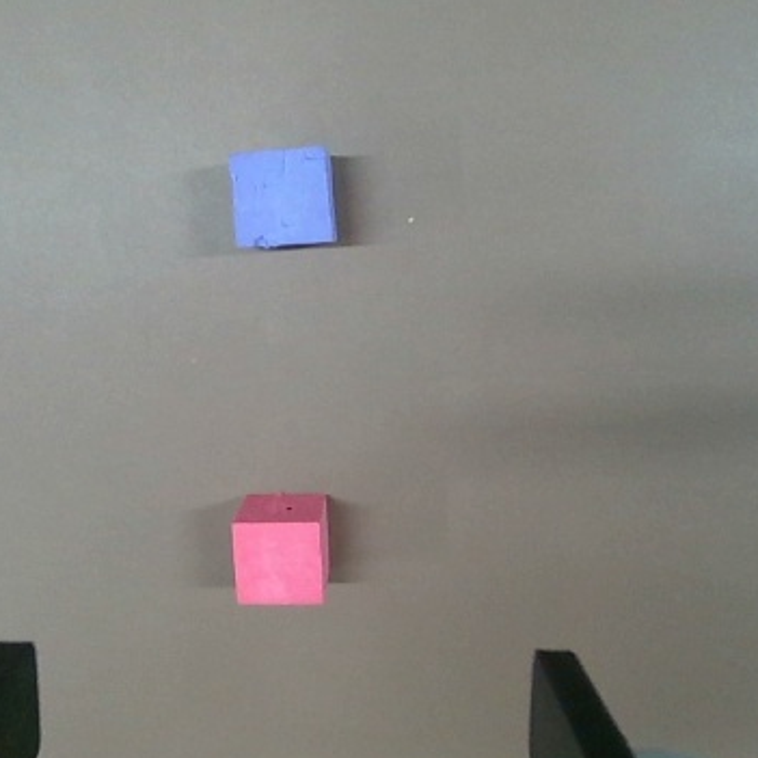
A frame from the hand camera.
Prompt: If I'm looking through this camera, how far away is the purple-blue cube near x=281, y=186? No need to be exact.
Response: roughly 52 cm

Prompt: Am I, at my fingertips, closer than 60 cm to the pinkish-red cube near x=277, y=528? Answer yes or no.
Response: yes

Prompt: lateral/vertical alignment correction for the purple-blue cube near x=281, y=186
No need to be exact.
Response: left by 3 cm / up by 15 cm

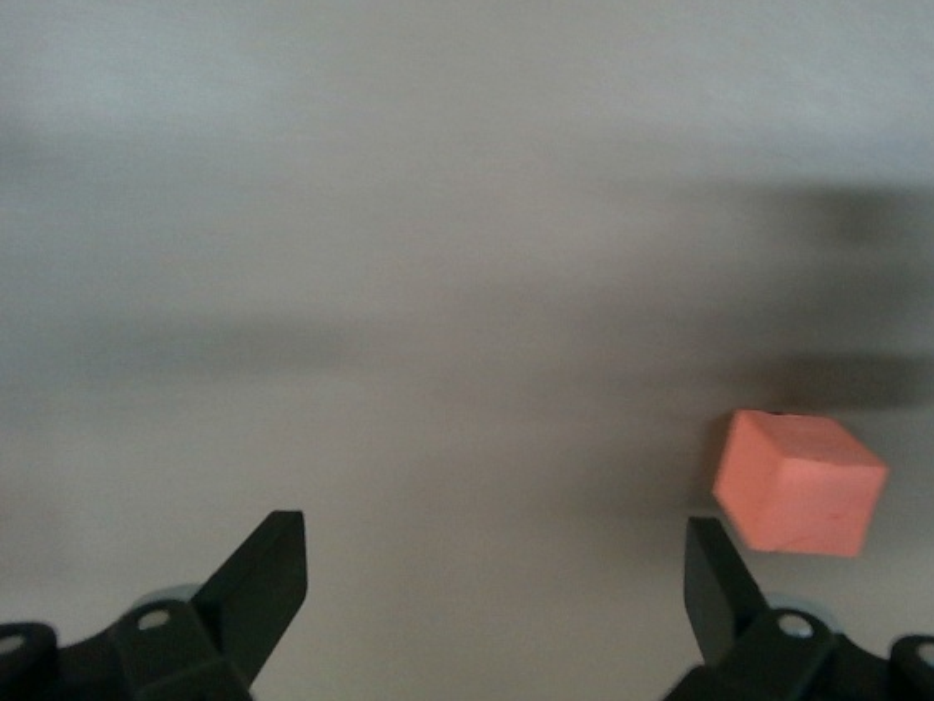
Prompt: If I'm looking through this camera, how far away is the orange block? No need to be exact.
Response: roughly 34 cm

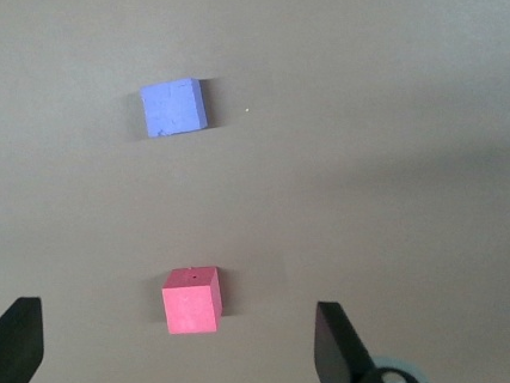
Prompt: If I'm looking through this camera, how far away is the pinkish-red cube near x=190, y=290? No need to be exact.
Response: roughly 55 cm

